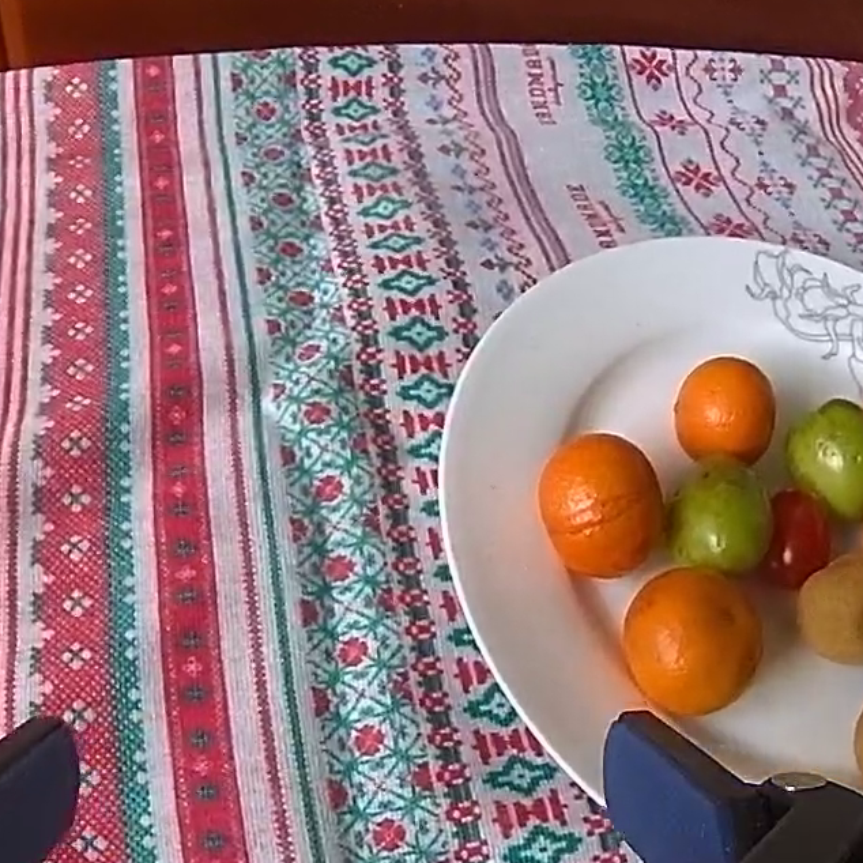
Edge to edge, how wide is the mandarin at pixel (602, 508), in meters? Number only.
0.029
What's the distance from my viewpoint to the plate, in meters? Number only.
0.280
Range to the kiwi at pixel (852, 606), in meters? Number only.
0.218
